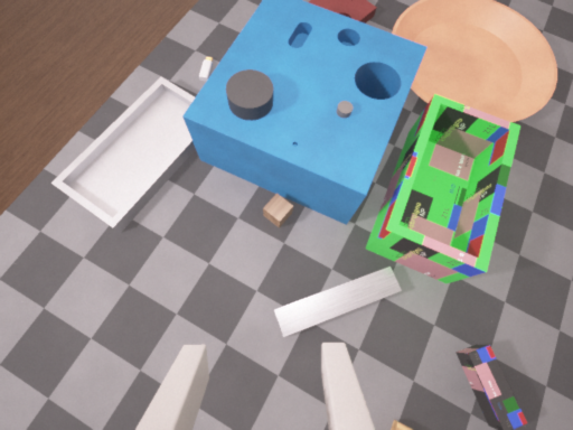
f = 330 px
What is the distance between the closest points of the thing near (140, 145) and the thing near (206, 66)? 3.2 centimetres
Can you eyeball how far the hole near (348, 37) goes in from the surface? 1.6 centimetres
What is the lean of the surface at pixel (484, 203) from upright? 0 deg
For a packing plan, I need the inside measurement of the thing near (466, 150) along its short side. 6.9 centimetres
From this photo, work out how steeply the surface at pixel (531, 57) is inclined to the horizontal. 34 deg
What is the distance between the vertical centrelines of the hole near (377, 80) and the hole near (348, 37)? 5.8 centimetres
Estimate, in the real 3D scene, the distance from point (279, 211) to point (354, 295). 10.7 centimetres
